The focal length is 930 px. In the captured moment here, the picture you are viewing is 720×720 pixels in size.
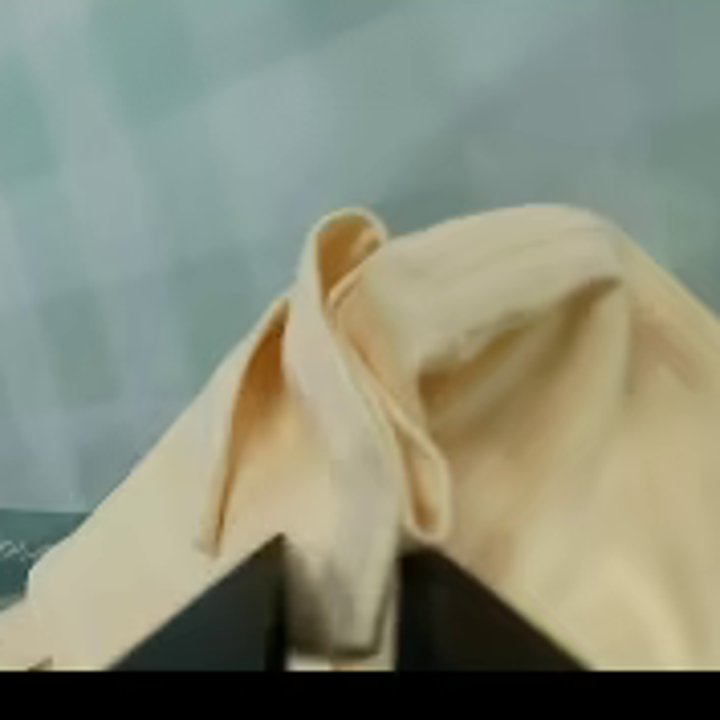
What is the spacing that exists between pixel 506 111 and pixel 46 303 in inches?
7.75

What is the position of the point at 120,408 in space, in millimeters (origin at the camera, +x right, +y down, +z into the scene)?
(-81, 16, 311)

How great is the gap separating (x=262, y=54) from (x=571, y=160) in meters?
0.088

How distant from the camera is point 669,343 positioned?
176mm

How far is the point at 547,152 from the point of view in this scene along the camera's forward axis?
18.6 cm

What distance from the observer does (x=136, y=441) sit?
0.309m

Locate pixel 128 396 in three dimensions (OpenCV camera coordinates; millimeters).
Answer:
(-77, 12, 306)

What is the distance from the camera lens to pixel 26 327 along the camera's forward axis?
339mm

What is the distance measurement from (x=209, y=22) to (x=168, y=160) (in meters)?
0.042

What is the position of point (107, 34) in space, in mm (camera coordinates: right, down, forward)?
(-72, -93, 267)

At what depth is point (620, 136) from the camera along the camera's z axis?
176mm

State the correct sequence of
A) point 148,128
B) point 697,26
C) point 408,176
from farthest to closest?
point 148,128 > point 408,176 > point 697,26

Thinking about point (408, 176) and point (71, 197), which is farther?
point (71, 197)

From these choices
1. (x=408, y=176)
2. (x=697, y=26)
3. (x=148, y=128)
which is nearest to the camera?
(x=697, y=26)

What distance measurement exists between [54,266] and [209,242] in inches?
3.27

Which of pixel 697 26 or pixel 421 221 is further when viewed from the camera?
pixel 421 221

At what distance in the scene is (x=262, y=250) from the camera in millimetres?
247

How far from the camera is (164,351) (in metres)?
0.287

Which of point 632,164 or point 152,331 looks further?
point 152,331

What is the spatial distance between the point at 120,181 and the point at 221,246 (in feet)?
0.155

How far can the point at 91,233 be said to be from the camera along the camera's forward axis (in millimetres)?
297

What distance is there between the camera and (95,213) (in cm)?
29.3

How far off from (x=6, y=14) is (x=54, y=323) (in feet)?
0.332
